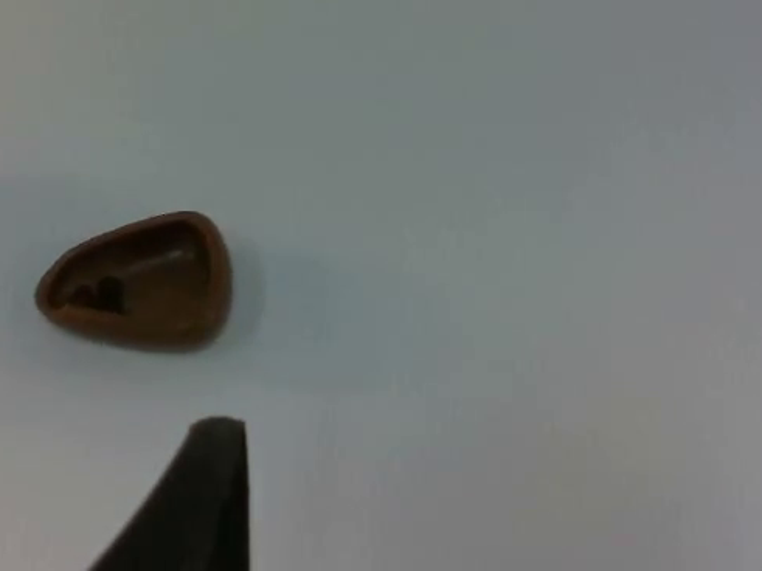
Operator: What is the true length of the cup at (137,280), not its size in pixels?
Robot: 9.5 centimetres
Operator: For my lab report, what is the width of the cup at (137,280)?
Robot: 6.4 centimetres
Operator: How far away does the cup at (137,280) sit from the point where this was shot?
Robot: 47.4 centimetres
